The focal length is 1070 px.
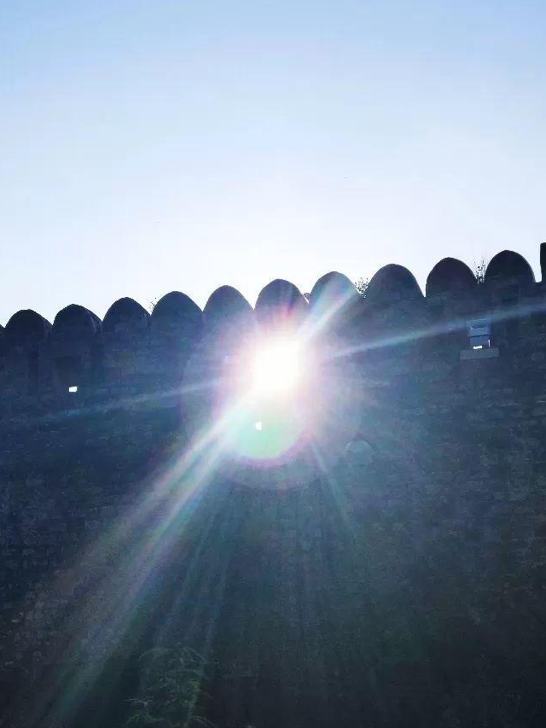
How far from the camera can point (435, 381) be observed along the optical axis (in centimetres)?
1039

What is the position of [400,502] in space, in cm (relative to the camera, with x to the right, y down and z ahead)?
(122, 133, 1023)

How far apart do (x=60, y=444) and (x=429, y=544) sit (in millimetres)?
4030

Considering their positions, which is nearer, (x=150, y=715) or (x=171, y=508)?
(x=150, y=715)

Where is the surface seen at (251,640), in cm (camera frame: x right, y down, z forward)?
(-20, 259, 995)

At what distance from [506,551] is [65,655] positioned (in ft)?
14.7

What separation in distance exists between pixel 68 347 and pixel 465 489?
4.49 metres

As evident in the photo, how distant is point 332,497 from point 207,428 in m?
1.49

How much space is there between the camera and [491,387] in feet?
33.6

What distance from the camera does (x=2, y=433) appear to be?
37.9ft

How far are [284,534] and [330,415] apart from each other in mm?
1262

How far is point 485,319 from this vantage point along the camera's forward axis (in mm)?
10378

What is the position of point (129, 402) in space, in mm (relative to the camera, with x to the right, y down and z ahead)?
(-1504, 405, 11192)

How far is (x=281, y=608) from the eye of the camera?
10082mm

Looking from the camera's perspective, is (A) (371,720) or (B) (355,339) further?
(B) (355,339)

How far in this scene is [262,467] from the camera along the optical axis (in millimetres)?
10617

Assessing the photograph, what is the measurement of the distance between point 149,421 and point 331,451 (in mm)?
1964

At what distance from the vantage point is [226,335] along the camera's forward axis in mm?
11107

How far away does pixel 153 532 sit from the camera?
10.8 metres

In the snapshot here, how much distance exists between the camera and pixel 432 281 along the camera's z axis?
10.7 m

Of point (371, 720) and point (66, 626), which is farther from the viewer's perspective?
point (66, 626)
